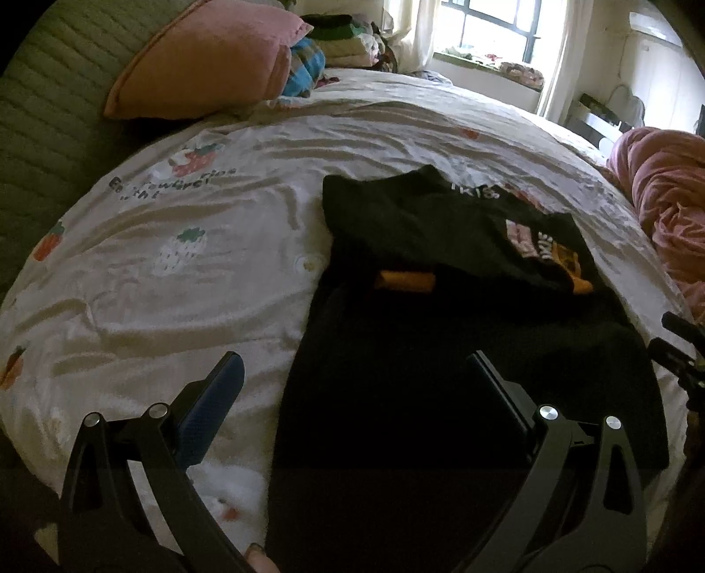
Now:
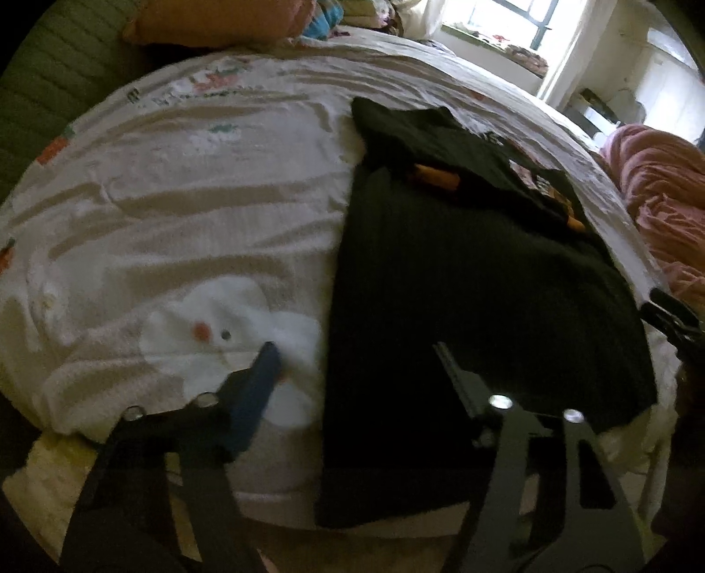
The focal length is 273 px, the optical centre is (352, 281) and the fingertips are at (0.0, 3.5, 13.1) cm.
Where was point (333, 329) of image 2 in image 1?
[273, 479]
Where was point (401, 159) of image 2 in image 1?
[364, 267]
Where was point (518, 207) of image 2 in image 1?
[507, 296]
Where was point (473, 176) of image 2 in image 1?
[451, 269]
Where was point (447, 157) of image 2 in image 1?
[420, 249]
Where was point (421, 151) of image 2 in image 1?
[388, 252]
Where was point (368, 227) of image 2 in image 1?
[318, 373]
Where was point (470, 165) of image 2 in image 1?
[449, 254]
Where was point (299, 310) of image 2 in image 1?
[246, 464]
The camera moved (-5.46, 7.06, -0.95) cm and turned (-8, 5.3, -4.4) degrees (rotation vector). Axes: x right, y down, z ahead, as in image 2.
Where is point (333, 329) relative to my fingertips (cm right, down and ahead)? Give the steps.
Same point in image 1: (273, 479)
Lens distortion: too large to triangulate
Depth ≈ 13.6 cm
Right of the camera = (x − centre x) × depth ÷ focal length = (333 − 352) × 13.6 ÷ 273 = -0.9 cm
Down from the camera = (y − centre y) × depth ÷ focal length = (329 − 281) × 13.6 ÷ 273 = 2.4 cm
From the fingertips = (right, down, depth) − fingertips = (-0.9, 2.4, 13.6) − (0.0, 3.5, 13.1) = (-0.9, -1.1, 0.5) cm
Is that point where the fingertips would close? maybe
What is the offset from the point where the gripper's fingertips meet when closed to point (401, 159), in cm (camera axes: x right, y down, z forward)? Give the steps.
Same point in image 1: (364, 267)
Lens distortion: too large to triangulate
Depth ≈ 23.5 cm
Right of the camera ≈ 4.6 cm
Down from the camera ≈ -11.5 cm
From the fingertips = (right, down, depth) − fingertips = (4.6, -11.5, 23.5) − (0.0, 3.5, 13.1) = (4.6, -15.0, 10.4) cm
Is that point where the fingertips would close? no
